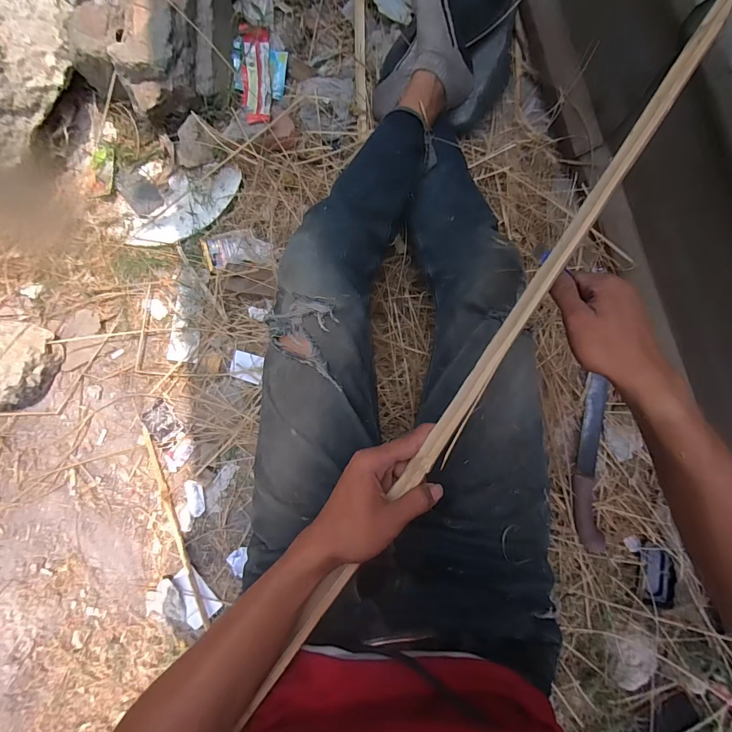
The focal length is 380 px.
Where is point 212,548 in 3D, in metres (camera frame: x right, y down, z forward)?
(-0.302, 0.360, 0.749)

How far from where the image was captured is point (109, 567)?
0.751 m

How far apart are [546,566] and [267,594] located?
1.023ft

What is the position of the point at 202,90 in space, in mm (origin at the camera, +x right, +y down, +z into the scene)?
(-303, -512, 705)

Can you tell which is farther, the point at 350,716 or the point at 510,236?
the point at 510,236

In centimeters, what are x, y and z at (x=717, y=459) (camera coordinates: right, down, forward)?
(28.3, 7.5, 30.5)

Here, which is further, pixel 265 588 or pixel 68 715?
pixel 68 715

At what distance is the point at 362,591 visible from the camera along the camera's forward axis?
0.399m

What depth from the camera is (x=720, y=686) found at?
2.057 ft

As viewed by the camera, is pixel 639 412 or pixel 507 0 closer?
pixel 639 412

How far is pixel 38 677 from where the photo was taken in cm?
72.7

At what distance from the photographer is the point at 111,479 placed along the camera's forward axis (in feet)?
2.540

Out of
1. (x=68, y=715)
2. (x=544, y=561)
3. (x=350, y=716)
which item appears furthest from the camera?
(x=68, y=715)

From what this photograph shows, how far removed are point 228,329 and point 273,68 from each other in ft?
1.740

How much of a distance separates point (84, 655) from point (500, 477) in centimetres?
85.4

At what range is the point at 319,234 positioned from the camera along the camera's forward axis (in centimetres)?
46.4

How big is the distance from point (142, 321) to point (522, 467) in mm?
762

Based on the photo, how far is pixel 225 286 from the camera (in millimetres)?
747

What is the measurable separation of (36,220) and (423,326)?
808 mm

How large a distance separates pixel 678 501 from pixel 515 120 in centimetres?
71.4

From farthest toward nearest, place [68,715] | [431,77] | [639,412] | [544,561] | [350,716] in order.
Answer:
[68,715], [431,77], [544,561], [639,412], [350,716]

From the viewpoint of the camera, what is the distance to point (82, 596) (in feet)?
2.440

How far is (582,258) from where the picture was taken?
68.2cm
